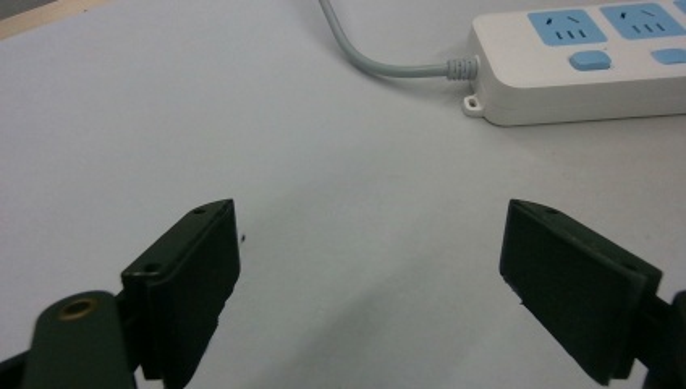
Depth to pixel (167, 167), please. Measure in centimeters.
~19.9 centimeters
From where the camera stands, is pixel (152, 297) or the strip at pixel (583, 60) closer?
pixel (152, 297)
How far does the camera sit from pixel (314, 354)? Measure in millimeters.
~139 millimeters
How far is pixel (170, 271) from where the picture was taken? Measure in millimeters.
~66 millimeters
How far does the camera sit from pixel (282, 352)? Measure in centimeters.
~14.0 centimeters
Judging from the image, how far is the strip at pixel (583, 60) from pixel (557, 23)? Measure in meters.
~0.036 meters
